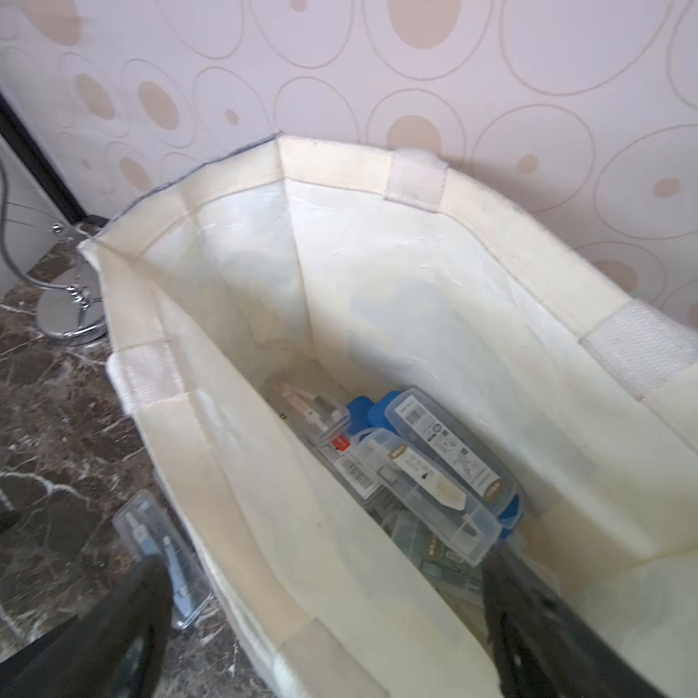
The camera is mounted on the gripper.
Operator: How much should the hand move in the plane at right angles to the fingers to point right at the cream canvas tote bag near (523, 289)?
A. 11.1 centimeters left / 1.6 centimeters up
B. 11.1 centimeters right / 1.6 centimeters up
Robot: B.
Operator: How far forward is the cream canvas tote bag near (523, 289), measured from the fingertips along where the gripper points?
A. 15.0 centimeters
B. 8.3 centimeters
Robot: A.
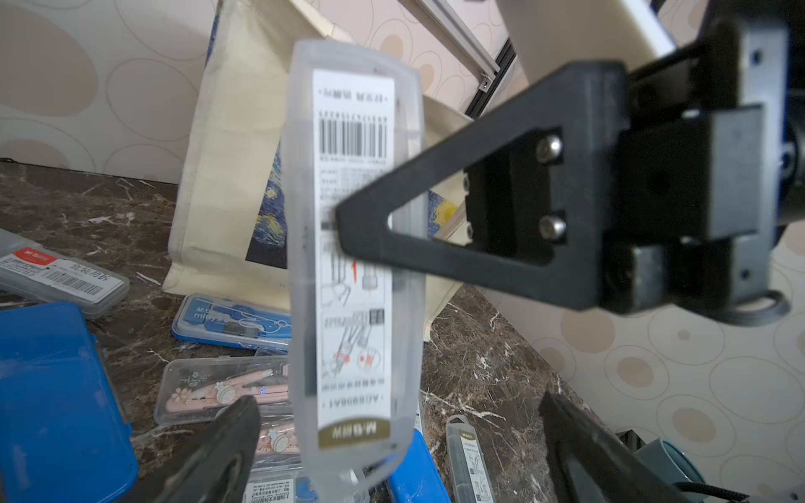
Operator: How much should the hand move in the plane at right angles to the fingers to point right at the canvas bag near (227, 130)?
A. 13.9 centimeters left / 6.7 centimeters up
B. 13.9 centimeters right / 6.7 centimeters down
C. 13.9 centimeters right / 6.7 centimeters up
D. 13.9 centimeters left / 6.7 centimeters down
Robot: A.
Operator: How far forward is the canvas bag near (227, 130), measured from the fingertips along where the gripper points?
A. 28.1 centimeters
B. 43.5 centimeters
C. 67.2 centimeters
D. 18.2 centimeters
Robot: D.
